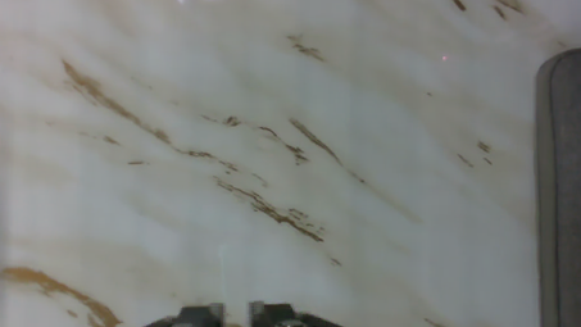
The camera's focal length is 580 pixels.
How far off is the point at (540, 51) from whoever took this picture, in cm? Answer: Approximately 44.3 cm.
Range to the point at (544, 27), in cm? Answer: It's 44.3 cm away.
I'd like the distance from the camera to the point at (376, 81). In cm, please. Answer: That's 43.4 cm.
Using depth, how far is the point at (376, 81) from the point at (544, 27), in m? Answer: About 0.130 m, straight-line.
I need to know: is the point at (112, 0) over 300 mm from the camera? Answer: Yep
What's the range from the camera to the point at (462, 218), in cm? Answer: About 43.9 cm.
